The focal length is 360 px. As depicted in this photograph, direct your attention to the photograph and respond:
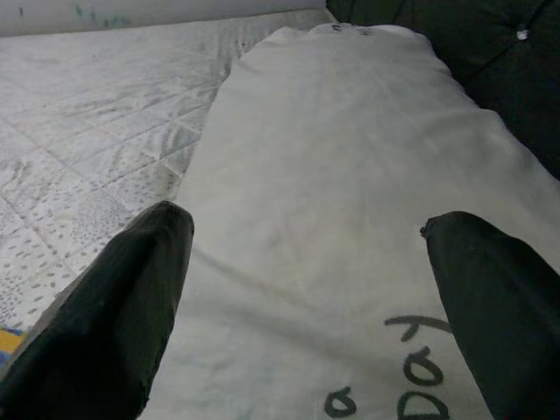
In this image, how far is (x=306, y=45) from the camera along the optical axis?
45.0 centimetres

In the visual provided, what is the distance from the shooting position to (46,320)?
0.187ft

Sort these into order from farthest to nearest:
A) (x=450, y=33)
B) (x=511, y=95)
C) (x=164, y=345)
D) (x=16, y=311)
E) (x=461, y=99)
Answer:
1. (x=450, y=33)
2. (x=511, y=95)
3. (x=16, y=311)
4. (x=461, y=99)
5. (x=164, y=345)

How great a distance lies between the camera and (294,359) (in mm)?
185

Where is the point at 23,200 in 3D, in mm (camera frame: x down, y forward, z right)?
(-10, 499, -364)

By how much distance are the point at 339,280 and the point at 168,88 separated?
0.711 m

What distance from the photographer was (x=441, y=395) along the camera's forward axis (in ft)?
0.536

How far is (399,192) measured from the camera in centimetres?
21.8

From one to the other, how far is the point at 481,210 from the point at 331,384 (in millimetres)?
130

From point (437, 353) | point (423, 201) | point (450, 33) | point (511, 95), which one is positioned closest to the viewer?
point (437, 353)

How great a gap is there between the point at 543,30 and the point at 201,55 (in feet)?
2.519

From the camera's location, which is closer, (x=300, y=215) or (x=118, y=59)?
(x=300, y=215)

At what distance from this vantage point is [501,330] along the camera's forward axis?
71mm

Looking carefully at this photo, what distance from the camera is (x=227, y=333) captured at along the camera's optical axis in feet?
0.657

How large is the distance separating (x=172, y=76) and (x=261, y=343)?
775 millimetres

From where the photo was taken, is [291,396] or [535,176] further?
[535,176]

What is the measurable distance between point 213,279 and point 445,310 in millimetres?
149

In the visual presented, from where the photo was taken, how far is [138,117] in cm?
67.6

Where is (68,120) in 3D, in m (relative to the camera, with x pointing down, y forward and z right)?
(-0.170, 0.687, -0.414)

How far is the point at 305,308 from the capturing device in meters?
0.189

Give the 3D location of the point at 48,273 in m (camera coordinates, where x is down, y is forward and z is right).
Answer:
(0.072, 0.394, -0.259)
